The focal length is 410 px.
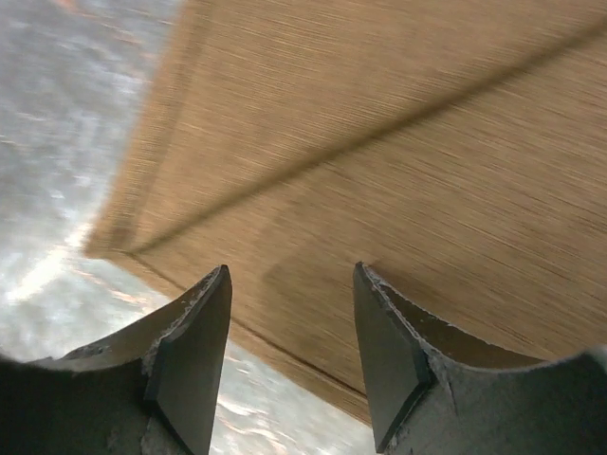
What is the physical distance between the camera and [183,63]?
184mm

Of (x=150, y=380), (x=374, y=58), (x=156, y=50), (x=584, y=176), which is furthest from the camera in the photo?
(x=156, y=50)

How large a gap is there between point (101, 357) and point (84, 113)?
0.586 ft

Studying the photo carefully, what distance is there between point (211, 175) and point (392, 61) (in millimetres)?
87

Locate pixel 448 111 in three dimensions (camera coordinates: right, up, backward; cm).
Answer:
(5.1, 4.1, -14.6)

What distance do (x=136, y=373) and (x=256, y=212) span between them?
116 mm

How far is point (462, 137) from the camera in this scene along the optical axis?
5.71 inches

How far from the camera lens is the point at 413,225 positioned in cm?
15.2

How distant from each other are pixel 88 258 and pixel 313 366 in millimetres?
129

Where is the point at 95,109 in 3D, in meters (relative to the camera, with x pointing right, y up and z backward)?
(-0.105, 0.060, -0.204)

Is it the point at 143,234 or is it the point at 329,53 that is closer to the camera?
the point at 329,53

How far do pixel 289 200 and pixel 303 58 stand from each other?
2.25 inches

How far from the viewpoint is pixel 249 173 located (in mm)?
171

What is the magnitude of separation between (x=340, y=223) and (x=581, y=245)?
0.081m

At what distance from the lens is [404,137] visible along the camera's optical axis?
152 mm

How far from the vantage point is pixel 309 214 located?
16.4 cm

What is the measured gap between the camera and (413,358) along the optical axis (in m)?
0.073

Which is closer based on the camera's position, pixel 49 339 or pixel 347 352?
pixel 347 352

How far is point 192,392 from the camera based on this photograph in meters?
0.090

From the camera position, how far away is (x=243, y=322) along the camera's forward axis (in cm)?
17.7

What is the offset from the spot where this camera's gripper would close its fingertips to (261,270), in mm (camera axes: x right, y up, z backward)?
(-13, -1, -23)

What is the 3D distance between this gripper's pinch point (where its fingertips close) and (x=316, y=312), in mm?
25

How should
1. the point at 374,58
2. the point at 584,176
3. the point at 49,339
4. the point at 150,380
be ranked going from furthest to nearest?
the point at 49,339 → the point at 374,58 → the point at 584,176 → the point at 150,380

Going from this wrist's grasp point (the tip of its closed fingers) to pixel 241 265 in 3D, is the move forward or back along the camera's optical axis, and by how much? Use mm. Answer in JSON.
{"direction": "forward", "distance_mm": 26}

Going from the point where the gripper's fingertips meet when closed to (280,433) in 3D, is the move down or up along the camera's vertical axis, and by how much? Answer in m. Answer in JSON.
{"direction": "down", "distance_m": 0.071}

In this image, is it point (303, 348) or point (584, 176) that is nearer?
point (584, 176)

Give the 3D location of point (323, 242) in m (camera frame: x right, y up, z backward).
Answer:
(0.008, -0.006, -0.163)
